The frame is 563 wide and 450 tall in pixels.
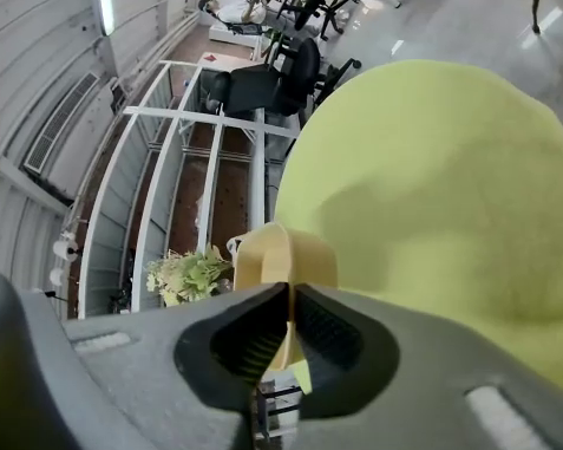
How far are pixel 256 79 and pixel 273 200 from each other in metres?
1.354

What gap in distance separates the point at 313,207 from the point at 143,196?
7.174 ft

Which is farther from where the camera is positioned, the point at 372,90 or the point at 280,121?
the point at 280,121

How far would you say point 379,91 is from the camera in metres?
0.165

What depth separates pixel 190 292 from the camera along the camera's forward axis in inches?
15.34

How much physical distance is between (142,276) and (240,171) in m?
1.648

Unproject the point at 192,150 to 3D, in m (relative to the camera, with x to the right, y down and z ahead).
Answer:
(-1.130, -0.909, 2.005)

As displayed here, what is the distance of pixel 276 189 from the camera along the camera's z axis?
2.253 metres

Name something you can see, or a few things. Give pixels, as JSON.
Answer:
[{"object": "tan wall", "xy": [282, 260]}]

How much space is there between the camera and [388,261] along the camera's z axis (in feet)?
0.585

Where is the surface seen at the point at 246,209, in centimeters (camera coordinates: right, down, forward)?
(-43.3, -18.3, 216.2)

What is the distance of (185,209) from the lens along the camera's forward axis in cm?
191.4

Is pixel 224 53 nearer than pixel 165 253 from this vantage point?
No

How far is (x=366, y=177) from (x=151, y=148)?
255.6 cm

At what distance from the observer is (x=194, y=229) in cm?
189.8

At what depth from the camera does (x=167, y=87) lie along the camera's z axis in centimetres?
181.4

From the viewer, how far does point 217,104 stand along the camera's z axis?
5.956 feet

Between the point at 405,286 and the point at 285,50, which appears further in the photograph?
the point at 285,50
